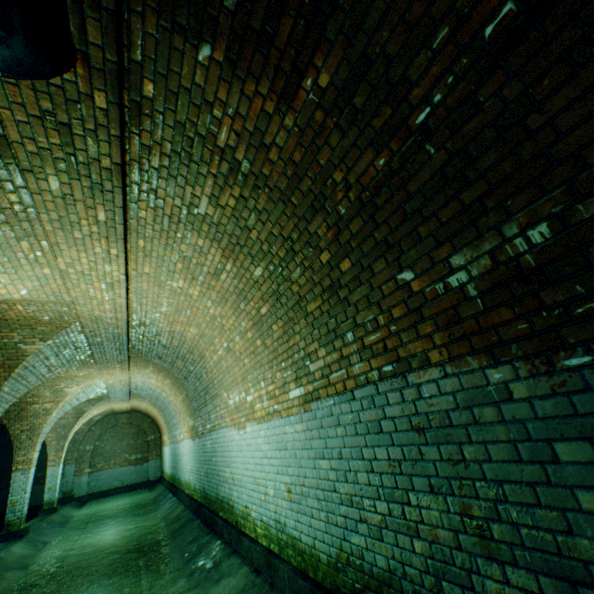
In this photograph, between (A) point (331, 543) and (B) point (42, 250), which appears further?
(B) point (42, 250)

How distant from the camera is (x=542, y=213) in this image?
1372 mm

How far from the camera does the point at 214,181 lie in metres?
3.00

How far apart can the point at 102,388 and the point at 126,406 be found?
6.02m

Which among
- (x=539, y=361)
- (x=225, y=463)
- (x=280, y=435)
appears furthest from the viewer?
(x=225, y=463)

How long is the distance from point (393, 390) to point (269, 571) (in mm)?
3371

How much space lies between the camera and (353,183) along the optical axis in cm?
221

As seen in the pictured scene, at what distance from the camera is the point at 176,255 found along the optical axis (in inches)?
167

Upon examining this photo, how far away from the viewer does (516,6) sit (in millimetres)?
1298

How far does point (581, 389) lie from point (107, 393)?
15862 mm

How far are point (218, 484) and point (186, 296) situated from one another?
14.2 ft

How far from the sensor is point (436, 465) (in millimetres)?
1861

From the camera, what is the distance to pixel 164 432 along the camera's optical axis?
17.1 meters

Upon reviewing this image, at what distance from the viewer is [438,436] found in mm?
1853

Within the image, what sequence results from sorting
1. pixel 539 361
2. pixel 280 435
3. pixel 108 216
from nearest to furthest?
pixel 539 361, pixel 108 216, pixel 280 435

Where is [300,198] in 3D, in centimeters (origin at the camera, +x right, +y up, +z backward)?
(3, 87, -261)

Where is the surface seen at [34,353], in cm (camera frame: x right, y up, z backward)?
(-555, -119, -629)

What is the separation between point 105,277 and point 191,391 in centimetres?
498

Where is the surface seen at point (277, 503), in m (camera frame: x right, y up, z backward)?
(-0.25, -2.68, -3.85)

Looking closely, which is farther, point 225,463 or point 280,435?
point 225,463

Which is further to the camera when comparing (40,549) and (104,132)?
(40,549)

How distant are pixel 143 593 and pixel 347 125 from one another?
7138 millimetres

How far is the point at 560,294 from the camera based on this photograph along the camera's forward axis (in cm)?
133
